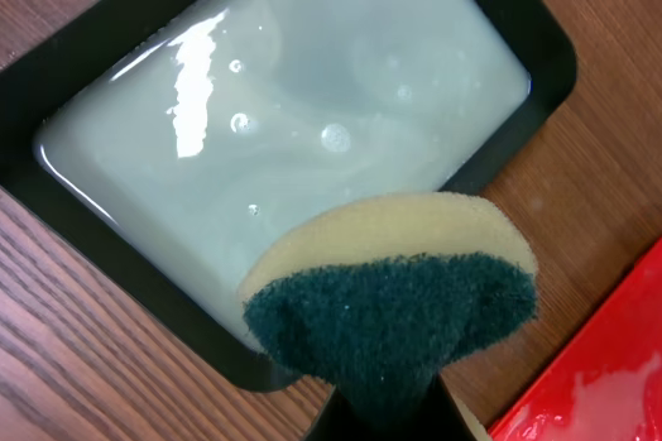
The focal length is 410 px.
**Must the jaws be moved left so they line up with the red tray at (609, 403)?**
no

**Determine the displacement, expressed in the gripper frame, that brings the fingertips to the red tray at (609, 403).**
Shift 167 mm to the right, 185 mm down and 151 mm forward.

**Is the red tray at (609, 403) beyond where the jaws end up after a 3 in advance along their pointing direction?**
yes

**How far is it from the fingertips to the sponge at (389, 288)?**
38 mm, roughly.

